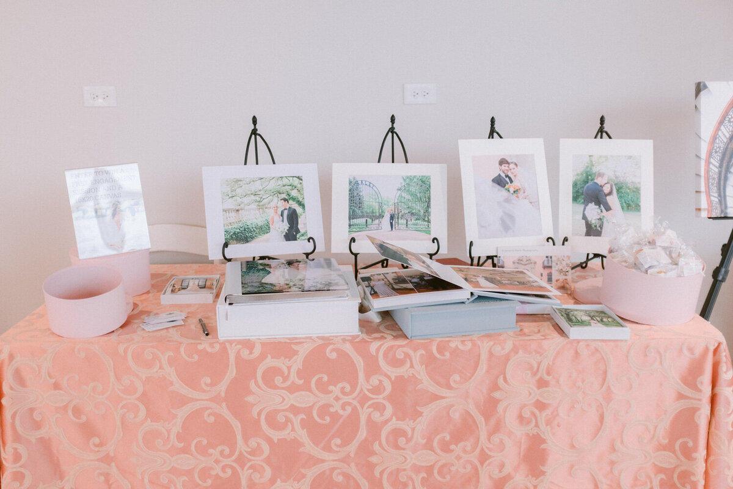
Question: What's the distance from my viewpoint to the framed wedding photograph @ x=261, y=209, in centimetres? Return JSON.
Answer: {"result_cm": 182}

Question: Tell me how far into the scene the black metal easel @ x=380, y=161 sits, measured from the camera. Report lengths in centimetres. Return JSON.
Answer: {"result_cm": 208}

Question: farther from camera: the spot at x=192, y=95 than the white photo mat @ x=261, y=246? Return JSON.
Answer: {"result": true}

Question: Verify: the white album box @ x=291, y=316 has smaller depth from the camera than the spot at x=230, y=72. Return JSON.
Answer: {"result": true}

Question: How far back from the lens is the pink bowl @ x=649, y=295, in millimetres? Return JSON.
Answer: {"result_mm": 1520}

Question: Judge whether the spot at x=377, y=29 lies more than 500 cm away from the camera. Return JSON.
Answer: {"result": false}

